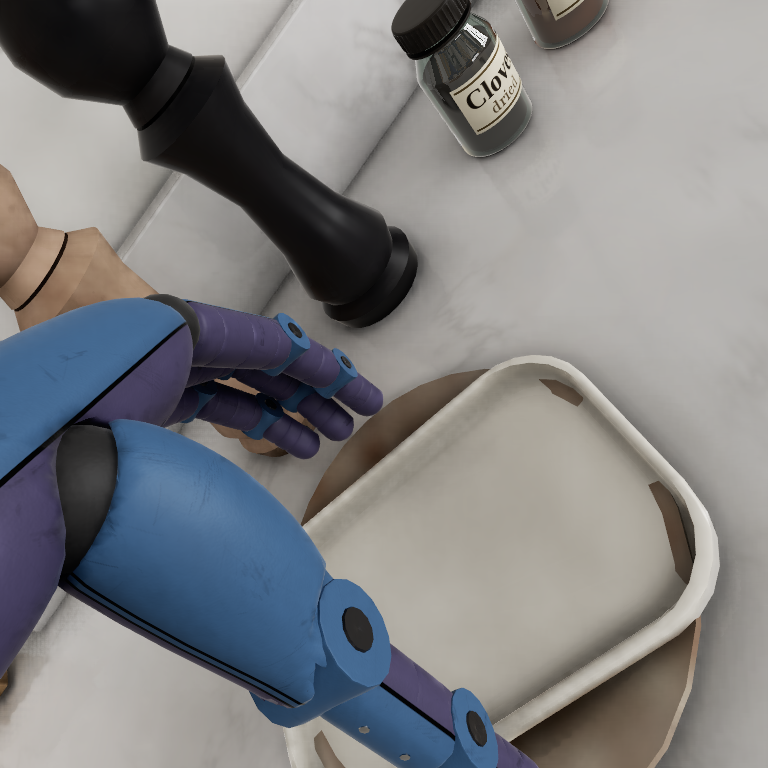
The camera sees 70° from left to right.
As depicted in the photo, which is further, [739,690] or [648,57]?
[648,57]

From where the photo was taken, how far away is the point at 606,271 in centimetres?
24.1

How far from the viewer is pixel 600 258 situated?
24.5 cm

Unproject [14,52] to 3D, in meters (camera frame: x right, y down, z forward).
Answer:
(-0.133, -0.119, 0.196)

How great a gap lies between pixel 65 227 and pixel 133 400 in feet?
0.97

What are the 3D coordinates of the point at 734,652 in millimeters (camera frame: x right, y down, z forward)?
(102, 78, 158)

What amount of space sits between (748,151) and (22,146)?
0.36 metres

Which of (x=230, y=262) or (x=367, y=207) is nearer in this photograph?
(x=367, y=207)

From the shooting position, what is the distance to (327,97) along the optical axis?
37.4 cm

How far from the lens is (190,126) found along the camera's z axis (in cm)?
22.2

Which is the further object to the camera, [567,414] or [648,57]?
[648,57]

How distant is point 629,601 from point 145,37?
261 mm

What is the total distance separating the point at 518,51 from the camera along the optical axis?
35.2 centimetres

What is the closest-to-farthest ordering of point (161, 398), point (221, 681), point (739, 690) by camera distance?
point (161, 398) → point (739, 690) → point (221, 681)

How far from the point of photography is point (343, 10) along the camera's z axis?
14.12 inches

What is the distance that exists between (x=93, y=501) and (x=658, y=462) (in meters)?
0.15

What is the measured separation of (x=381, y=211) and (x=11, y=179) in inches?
8.51

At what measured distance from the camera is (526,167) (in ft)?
0.99

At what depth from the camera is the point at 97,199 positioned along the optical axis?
0.34 m

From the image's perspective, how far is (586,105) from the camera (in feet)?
0.96

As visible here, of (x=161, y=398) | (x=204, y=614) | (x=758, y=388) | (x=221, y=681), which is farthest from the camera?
(x=221, y=681)

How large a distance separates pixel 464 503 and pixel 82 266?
18.2cm

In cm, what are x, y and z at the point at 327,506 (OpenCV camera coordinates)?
(-2.5, 5.4, 24.2)
